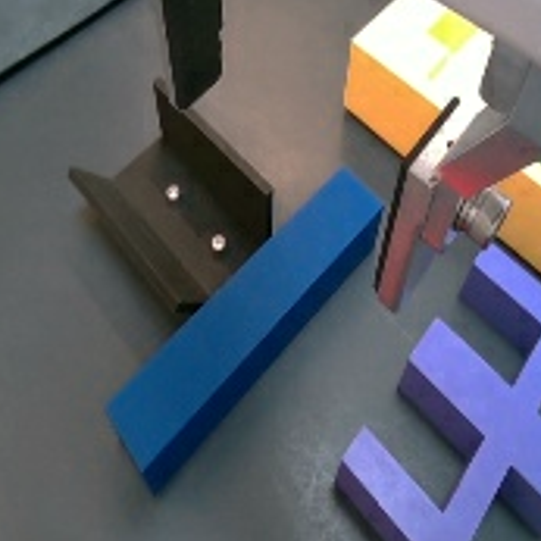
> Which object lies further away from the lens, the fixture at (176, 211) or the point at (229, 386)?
The more distant is the fixture at (176, 211).
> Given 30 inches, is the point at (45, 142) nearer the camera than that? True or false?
true
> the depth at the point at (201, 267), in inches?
Depth: 13.4 inches.
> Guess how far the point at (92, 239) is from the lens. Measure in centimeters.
I'd estimate 35.8 centimeters.
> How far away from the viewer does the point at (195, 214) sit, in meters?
It's roughly 0.361 meters from the lens.
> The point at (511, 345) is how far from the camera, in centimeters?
Roughly 32.7 centimeters from the viewpoint.
